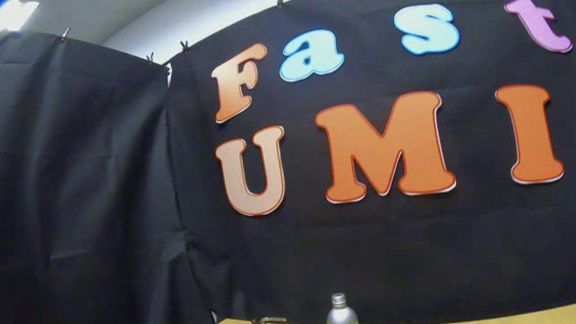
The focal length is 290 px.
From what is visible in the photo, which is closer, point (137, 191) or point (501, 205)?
point (501, 205)

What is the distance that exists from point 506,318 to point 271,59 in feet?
3.903

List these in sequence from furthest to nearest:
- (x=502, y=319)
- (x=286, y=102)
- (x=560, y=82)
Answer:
(x=286, y=102) > (x=560, y=82) > (x=502, y=319)

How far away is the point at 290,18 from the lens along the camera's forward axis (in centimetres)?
103.4

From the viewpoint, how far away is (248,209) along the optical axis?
101.7cm

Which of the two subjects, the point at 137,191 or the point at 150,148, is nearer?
the point at 137,191

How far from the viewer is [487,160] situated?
62.5 cm

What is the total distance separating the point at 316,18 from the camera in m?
0.968

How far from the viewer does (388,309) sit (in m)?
0.708

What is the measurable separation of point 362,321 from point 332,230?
1.133 feet

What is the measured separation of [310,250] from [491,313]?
0.594 metres

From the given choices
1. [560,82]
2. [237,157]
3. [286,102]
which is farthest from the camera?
[237,157]

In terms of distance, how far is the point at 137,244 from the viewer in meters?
1.001

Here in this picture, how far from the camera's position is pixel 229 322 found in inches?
31.85

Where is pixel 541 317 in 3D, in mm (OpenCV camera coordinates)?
(609, 397, 409)

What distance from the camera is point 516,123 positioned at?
1.956ft

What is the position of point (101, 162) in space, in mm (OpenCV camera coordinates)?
(-728, -46, 983)

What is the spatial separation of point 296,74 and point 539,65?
2.522 feet

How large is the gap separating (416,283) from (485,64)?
747mm

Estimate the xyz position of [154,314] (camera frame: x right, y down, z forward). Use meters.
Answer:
(-0.558, 0.631, 0.917)

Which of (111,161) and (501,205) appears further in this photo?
(111,161)

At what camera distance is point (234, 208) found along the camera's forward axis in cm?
105.9

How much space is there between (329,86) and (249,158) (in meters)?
0.387
